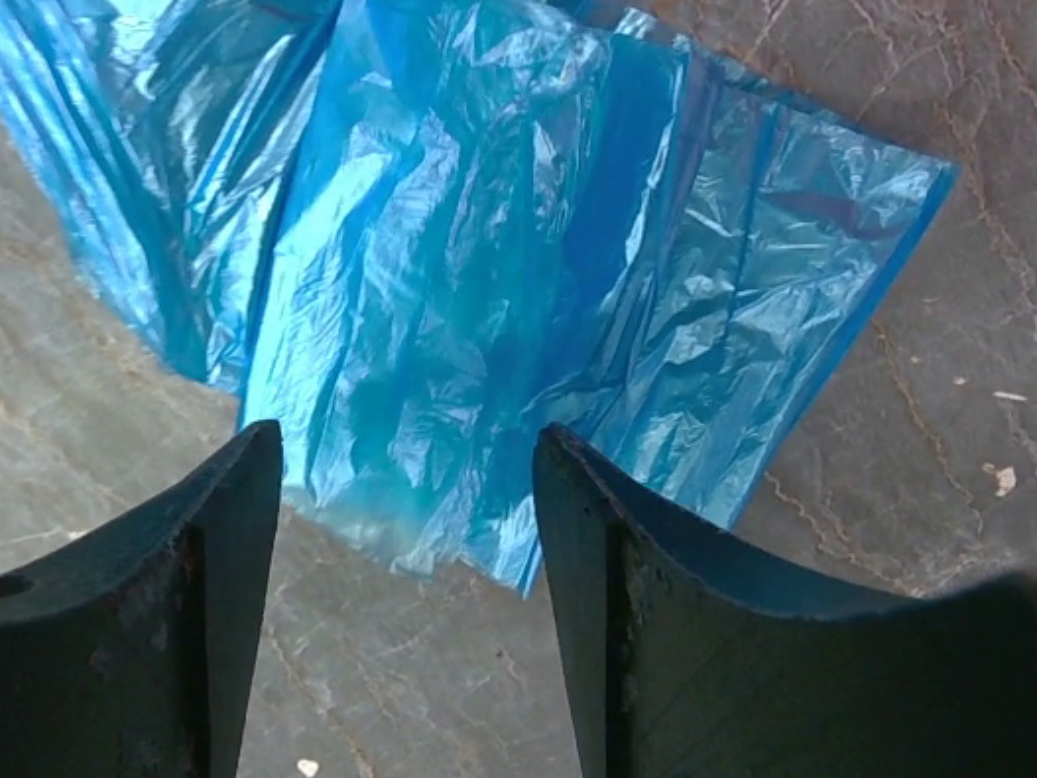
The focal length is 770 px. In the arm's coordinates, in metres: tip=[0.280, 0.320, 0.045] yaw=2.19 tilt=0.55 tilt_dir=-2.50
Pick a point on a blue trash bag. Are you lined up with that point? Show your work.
Blue trash bag: pixel (140, 20)
Spot straight below the gripper: (405, 430)
Error right in the image ~ -0.047 m
Error up in the image ~ 0.077 m
Image right, in the arm's axes = (cos(yaw), sin(yaw)) = (cos(2.19), sin(2.19)) = (-0.580, 0.814)
Image up, in the arm's axes = (-sin(yaw), cos(yaw)) = (-0.814, -0.580)
Move = error right * image right + error up * image up = -0.047 * (-0.580, 0.814) + 0.077 * (-0.814, -0.580) = (-0.035, -0.083) m
Goal = tip + move = (0.280, 0.320) + (-0.035, -0.083) = (0.245, 0.237) m
Length of the move = sqrt((-0.035)**2 + (-0.083)**2) = 0.090 m
Lined up (within 0.02 m)? 0.090 >= 0.02, so no
